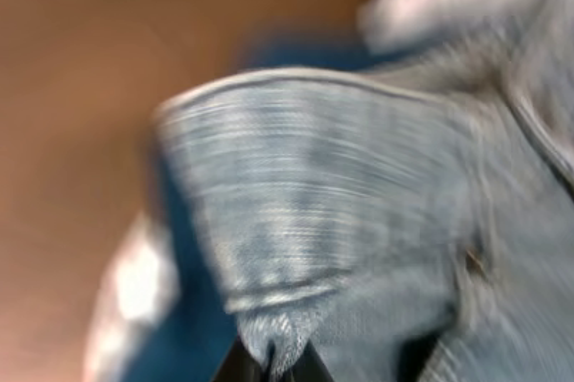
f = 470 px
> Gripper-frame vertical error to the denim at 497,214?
Down by 0.051 m
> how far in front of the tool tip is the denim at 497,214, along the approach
0.150 m
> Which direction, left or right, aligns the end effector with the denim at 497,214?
Right
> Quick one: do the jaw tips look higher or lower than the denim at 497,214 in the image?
Lower
